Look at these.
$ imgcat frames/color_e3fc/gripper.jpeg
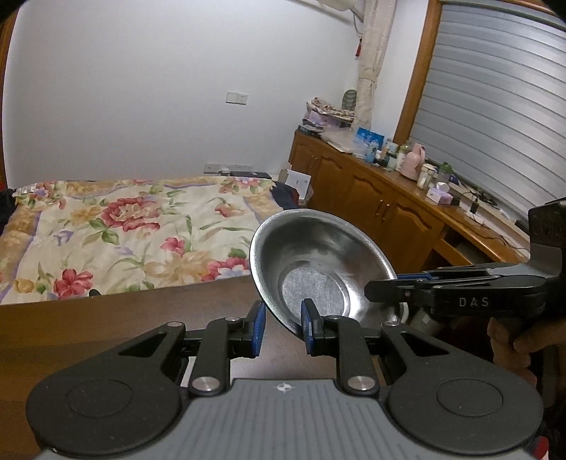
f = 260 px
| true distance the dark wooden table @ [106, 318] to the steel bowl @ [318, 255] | 0.27 m |
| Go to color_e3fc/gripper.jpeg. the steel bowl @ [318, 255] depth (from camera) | 0.23 m |
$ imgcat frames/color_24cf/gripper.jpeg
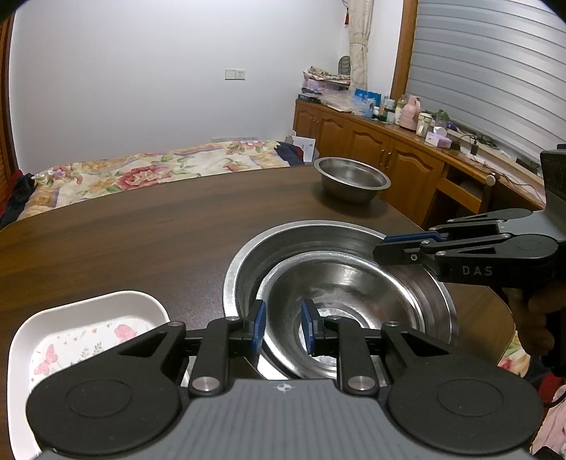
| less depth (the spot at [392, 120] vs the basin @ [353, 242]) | the basin @ [353, 242] |
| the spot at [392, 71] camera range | 1.59 m |
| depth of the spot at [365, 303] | 0.22 m |
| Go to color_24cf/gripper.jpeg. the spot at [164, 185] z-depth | 0.39 m |
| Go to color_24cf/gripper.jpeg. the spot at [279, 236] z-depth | 0.21 m |
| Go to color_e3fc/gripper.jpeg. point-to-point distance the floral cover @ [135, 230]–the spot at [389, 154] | 1.62 m |
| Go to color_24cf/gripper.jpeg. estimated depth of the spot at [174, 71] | 1.53 m |
